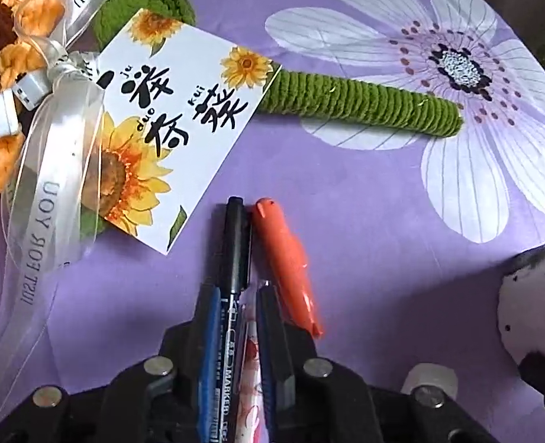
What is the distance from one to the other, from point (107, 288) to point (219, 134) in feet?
0.296

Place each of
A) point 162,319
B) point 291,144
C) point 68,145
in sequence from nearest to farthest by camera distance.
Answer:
point 68,145 < point 162,319 < point 291,144

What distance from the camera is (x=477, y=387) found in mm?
151

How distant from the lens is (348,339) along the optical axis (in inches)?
6.22

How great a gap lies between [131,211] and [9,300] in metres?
0.083

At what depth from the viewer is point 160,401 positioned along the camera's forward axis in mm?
72

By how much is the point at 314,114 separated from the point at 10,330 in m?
0.198

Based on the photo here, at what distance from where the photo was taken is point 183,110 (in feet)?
0.534

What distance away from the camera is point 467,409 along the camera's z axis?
0.146 metres

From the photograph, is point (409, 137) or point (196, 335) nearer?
point (196, 335)

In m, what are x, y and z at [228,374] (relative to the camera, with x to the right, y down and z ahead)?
(-0.017, 0.063, 0.140)

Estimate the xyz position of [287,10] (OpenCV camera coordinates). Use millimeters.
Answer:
(13, -151, 231)

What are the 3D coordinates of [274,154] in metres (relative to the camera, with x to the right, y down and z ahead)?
(0.001, -0.035, 0.189)

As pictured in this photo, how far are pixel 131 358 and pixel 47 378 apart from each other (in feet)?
0.157

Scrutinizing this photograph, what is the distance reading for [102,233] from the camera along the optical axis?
16.7 centimetres

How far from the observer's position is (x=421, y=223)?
0.180 m

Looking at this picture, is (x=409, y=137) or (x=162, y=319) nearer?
(x=162, y=319)

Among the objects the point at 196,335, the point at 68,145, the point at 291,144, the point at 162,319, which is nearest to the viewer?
the point at 196,335

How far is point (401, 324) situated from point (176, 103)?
0.150 metres

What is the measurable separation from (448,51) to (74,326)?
295 millimetres

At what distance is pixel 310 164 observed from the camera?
0.617 ft

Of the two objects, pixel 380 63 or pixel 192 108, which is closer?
pixel 192 108

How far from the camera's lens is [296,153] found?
0.624 feet
